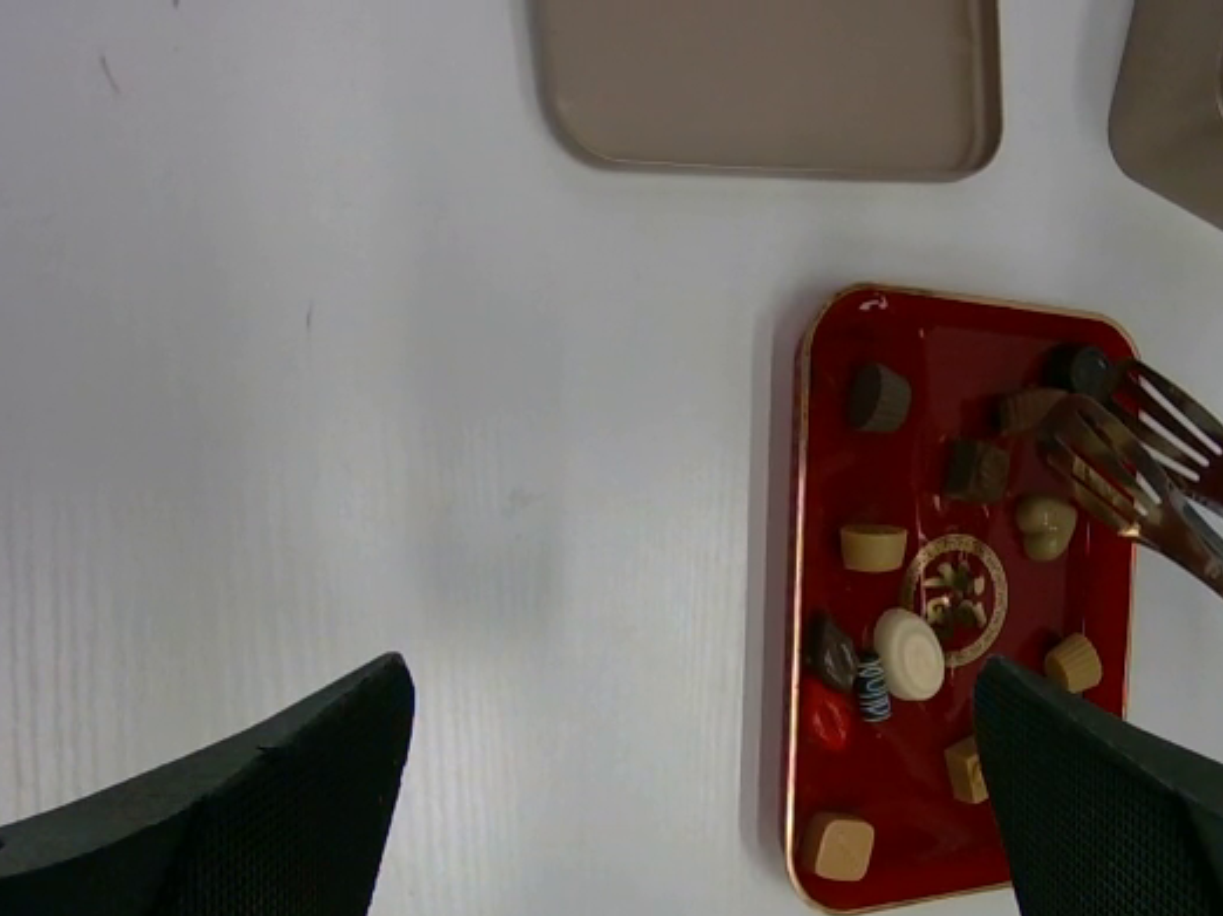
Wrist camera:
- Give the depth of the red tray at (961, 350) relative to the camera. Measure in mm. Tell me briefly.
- The depth of the red tray at (961, 350) is 373 mm.
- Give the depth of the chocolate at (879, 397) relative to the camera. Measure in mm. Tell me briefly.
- The depth of the chocolate at (879, 397) is 337 mm.
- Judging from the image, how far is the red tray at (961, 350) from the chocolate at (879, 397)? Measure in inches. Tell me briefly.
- The 3D distance between the red tray at (961, 350) and the chocolate at (879, 397) comes to 2.3 in.
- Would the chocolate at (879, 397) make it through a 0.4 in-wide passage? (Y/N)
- N
